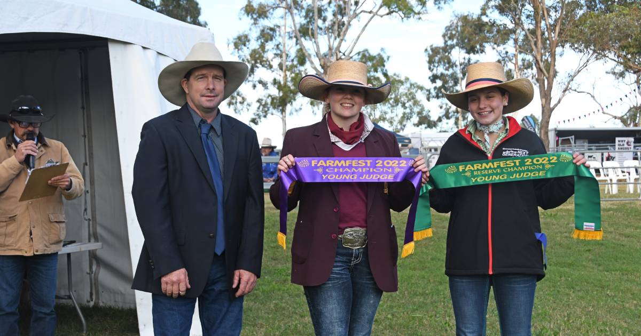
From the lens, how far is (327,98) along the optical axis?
12.4 feet

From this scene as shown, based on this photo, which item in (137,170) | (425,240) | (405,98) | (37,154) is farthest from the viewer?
(405,98)

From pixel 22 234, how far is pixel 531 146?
12.4ft

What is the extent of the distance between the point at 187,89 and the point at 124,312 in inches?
164

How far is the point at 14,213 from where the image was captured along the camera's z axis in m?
4.87

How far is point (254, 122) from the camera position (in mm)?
42625

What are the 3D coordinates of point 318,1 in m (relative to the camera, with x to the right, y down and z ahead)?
(-0.10, -8.82, 32.88)

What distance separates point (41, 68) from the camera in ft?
23.3

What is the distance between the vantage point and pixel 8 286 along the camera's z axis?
4770 mm

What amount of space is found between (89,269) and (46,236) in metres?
2.35

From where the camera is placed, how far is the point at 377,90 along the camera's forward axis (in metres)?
3.67

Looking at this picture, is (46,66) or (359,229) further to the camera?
(46,66)

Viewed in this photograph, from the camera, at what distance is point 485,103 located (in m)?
3.69

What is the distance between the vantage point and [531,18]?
3148cm

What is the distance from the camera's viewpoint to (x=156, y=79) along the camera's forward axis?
5.38 m

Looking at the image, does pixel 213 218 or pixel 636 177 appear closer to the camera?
pixel 213 218

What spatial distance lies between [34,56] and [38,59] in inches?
1.9

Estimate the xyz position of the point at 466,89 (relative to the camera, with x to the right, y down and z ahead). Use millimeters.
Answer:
(891, -482, 3795)

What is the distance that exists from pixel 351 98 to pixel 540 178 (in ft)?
4.03

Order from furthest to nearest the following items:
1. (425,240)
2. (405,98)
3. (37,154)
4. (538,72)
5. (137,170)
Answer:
1. (405,98)
2. (538,72)
3. (425,240)
4. (37,154)
5. (137,170)

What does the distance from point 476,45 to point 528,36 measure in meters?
5.03

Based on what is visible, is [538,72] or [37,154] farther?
[538,72]

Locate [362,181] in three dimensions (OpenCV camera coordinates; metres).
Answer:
(0.23, 0.07, 3.44)
